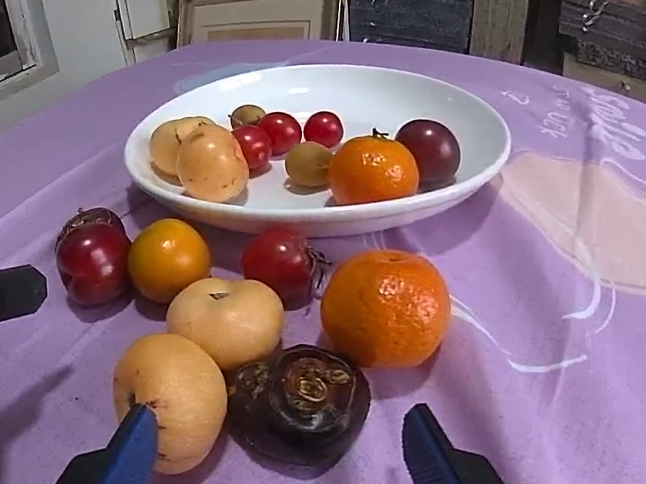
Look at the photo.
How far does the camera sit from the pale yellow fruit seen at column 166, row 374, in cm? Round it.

13 cm from the camera.

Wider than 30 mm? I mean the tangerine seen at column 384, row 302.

yes

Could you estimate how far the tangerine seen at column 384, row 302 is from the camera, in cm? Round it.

Close to 15 cm.

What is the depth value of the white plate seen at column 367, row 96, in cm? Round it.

Its depth is about 35 cm.

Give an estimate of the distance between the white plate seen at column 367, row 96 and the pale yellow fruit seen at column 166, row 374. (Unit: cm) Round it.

About 32 cm.

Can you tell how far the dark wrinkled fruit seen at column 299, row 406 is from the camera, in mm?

I'd estimate 139 mm.

